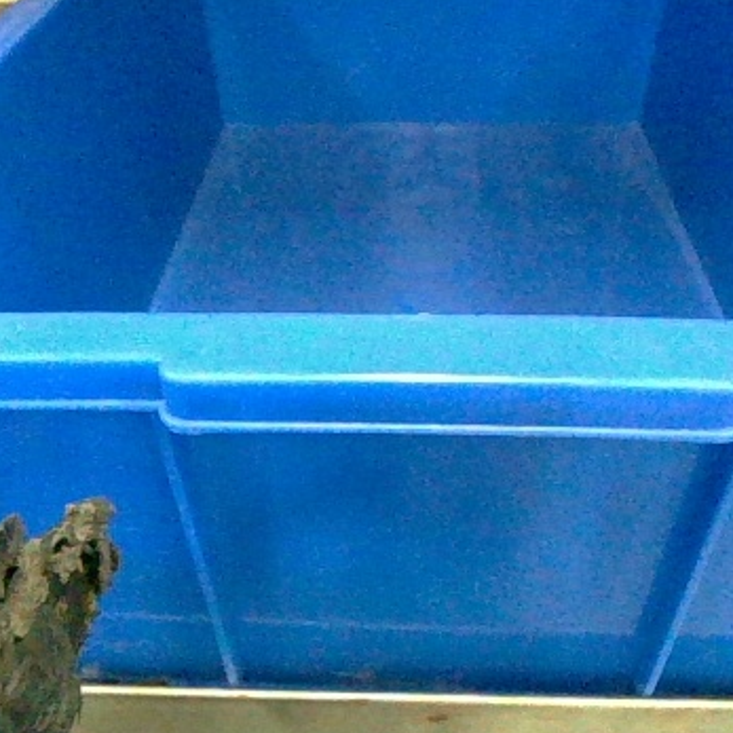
**Question:** Is the gripper pointing at the box at 450,364 tightly enough, meaning within 3 centimetres? True or false?
**Answer:** True.

**Question:** Please report the distance between the lens and the box at 450,364. Spell it out.
**Answer:** Sixteen centimetres.

